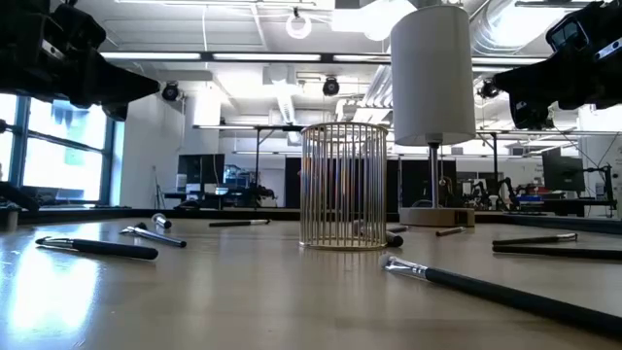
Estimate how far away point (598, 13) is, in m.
0.348
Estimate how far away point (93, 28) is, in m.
0.400
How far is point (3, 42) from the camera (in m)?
0.387
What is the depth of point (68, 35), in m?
0.369
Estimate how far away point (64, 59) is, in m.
0.341
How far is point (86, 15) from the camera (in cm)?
37.8
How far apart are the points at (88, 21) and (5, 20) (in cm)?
8.4
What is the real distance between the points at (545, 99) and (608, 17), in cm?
9.6
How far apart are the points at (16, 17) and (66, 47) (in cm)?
7.5
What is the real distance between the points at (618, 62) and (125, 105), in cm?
60.5
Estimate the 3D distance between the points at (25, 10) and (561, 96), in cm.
63.2
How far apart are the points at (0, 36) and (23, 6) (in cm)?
4.5
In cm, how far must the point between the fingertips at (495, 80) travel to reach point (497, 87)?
0.8
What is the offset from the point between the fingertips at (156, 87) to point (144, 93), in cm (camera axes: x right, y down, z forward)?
-1.4, 0.9, -0.3
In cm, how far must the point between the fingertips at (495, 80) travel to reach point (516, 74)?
2.2
